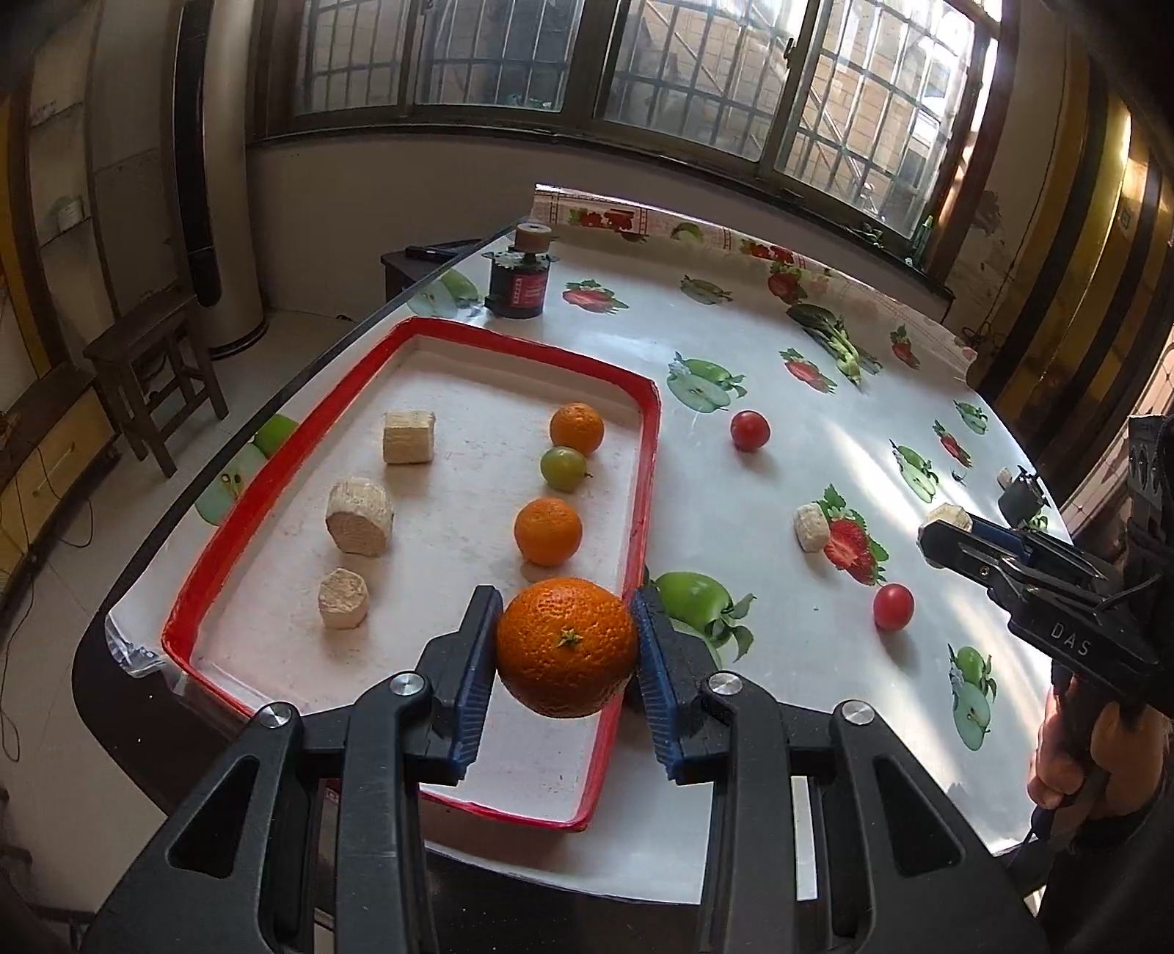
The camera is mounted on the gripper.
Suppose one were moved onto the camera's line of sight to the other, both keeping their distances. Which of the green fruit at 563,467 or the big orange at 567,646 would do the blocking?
The big orange
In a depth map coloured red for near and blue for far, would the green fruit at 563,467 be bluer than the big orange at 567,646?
Yes
